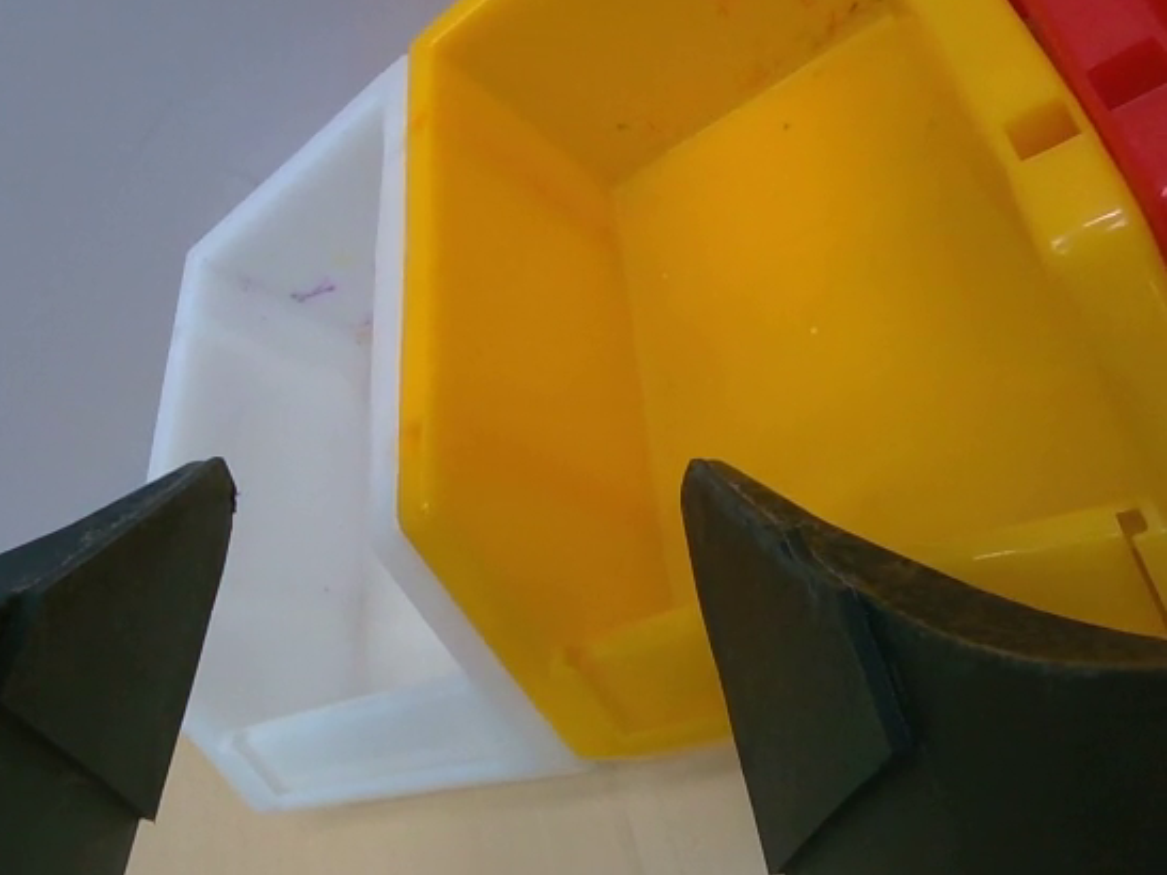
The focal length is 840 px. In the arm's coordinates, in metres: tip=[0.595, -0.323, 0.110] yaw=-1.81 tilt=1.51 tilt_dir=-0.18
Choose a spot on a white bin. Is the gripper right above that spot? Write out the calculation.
White bin: pixel (301, 312)
Where the gripper would land: (695, 587)
Offset right in the image: about -0.124 m
Offset up in the image: about 0.127 m
Image right, in the arm's axes = (cos(yaw), sin(yaw)) = (cos(-1.81), sin(-1.81)) = (-0.237, -0.972)
Image up, in the arm's axes = (-sin(yaw), cos(yaw)) = (0.972, -0.237)
Move = offset right * image right + offset up * image up = -0.124 * (-0.237, -0.972) + 0.127 * (0.972, -0.237) = (0.153, 0.090) m
Goal = tip + move = (0.595, -0.323) + (0.153, 0.090) = (0.748, -0.233) m
Distance to move = sqrt(0.153^2 + 0.090^2) = 0.178 m
Lined up (within 0.02 m)? 0.178 >= 0.02, so no
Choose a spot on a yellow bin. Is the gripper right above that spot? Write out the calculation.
Yellow bin: pixel (766, 201)
Where the gripper would land: (695, 587)
Offset right in the image: about 0.042 m
Offset up in the image: about 0.093 m
Image right, in the arm's axes = (cos(yaw), sin(yaw)) = (cos(-1.81), sin(-1.81)) = (-0.237, -0.972)
Image up, in the arm's axes = (-sin(yaw), cos(yaw)) = (0.972, -0.237)
Move = offset right * image right + offset up * image up = 0.042 * (-0.237, -0.972) + 0.093 * (0.972, -0.237) = (0.080, -0.063) m
Goal = tip + move = (0.595, -0.323) + (0.080, -0.063) = (0.675, -0.386) m
Distance to move = sqrt(0.080^2 + (-0.063)^2) = 0.102 m
Lined up (within 0.02 m)? 0.102 >= 0.02, so no
